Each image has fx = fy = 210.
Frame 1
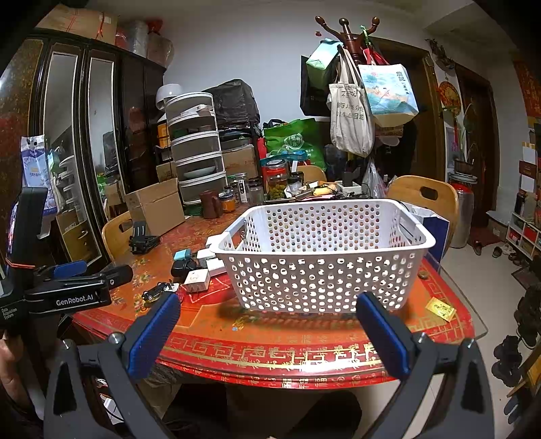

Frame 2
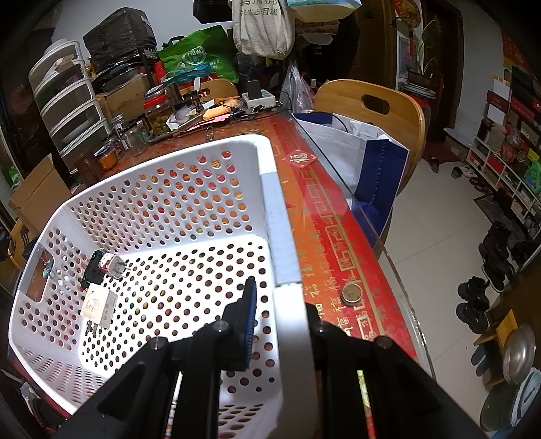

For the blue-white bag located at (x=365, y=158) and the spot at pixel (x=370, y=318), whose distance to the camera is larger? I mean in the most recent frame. The blue-white bag located at (x=365, y=158)
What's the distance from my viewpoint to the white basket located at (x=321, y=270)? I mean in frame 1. 24.6 cm
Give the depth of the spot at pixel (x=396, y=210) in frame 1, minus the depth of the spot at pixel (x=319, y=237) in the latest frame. 8.7 cm
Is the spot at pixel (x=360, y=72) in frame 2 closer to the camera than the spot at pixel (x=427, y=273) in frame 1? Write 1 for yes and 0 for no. 0
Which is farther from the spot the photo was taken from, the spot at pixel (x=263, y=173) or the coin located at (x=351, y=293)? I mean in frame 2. The coin located at (x=351, y=293)
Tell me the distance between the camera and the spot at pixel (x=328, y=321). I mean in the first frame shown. 28.8 cm
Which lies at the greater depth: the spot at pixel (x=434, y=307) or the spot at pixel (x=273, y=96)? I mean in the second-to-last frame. The spot at pixel (x=273, y=96)
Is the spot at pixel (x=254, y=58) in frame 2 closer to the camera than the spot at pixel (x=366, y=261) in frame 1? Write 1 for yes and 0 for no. 0
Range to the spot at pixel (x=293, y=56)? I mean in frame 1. 128.9 cm
